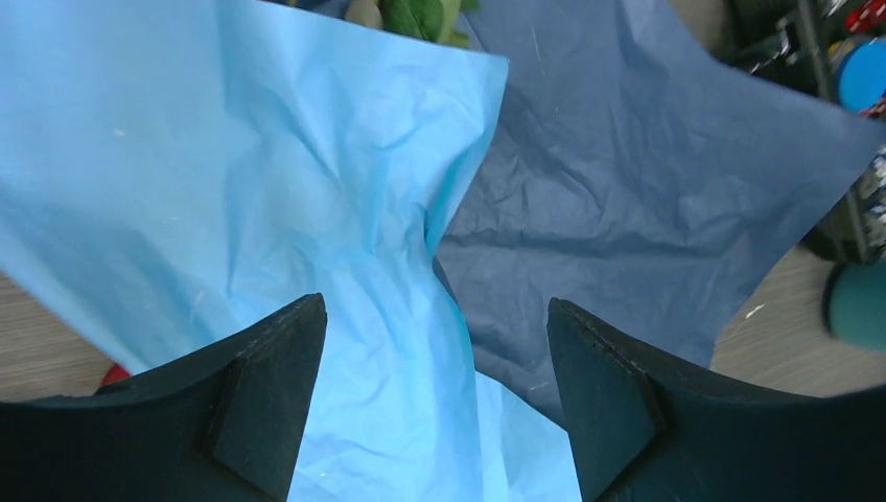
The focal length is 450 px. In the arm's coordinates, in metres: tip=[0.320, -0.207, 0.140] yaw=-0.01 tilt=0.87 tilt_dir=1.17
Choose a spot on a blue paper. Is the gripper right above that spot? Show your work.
Blue paper: at (245, 140)
Going straight down, the gripper lands at: (358, 273)
Error right in the picture ≈ -0.054 m
Error up in the picture ≈ 0.063 m
Picture right, in the arm's axes = (cos(yaw), sin(yaw)) = (cos(-0.01), sin(-0.01)) = (1.000, -0.010)
Picture up, in the arm's axes = (-sin(yaw), cos(yaw)) = (0.010, 1.000)
Move = error right × picture right + error up × picture up = -0.054 × (1.000, -0.010) + 0.063 × (0.010, 1.000) = (-0.053, 0.064) m
New position = tip + move = (0.320, -0.207) + (-0.053, 0.064) = (0.267, -0.143) m
Distance to move = √((-0.053)² + 0.064²) = 0.083 m
Lined up (within 0.02 m)? 0.083 ≥ 0.02, so no
